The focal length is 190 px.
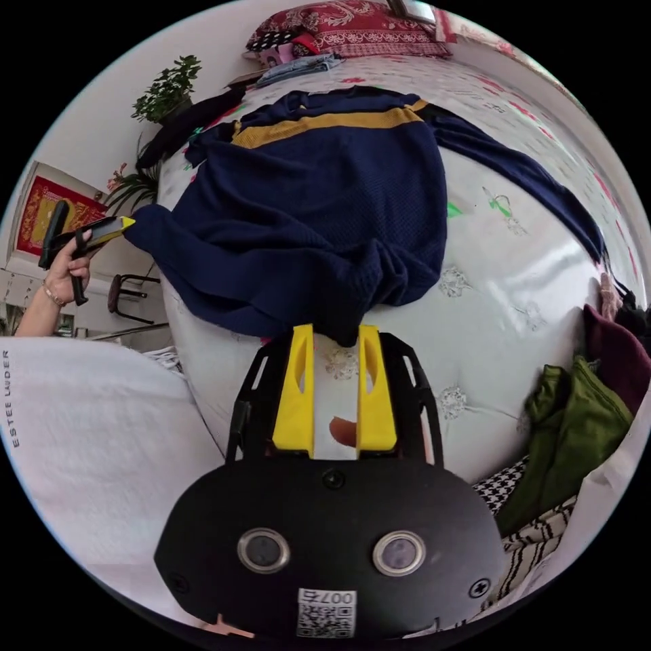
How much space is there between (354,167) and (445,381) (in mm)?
304

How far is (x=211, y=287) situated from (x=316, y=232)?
16.5cm

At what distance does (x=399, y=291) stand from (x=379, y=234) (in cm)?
7.5

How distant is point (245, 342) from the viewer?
237 millimetres

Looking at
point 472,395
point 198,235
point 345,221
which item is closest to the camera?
point 472,395

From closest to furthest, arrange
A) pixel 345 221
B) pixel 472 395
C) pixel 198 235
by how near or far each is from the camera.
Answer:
pixel 472 395 → pixel 345 221 → pixel 198 235

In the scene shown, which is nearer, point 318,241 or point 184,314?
point 318,241

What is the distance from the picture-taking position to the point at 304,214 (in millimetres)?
230

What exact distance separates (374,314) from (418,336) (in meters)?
0.053

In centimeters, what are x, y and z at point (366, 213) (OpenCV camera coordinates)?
(4.9, -14.4, 20.4)

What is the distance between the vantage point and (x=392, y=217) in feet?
0.660

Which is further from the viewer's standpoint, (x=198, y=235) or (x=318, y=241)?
(x=198, y=235)

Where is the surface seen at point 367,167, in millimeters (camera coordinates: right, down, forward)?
(60, -238, 211)

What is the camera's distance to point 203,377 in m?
0.250

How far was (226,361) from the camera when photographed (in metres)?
0.242

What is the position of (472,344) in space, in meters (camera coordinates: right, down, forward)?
(0.165, 0.015, 0.178)

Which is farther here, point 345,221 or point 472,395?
point 345,221

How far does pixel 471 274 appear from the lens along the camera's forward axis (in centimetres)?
18.3

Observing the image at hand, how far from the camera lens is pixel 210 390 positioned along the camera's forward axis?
24.6 cm

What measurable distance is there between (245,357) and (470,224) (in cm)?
35.2

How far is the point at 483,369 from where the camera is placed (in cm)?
17.3

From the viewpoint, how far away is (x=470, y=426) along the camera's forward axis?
0.171 metres

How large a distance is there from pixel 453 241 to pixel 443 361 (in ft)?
0.487
